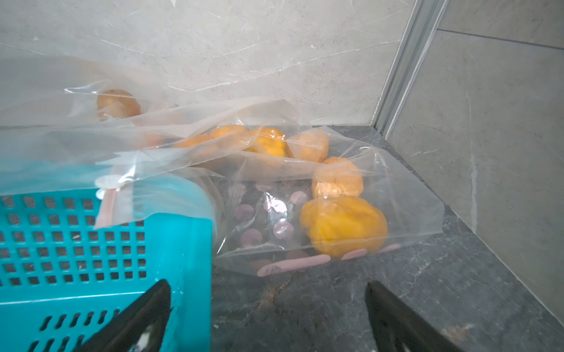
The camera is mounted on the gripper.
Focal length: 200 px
How far apart are the fingertips and the teal basket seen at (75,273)?
(A) 6.8 in
(B) 10.8 in

A

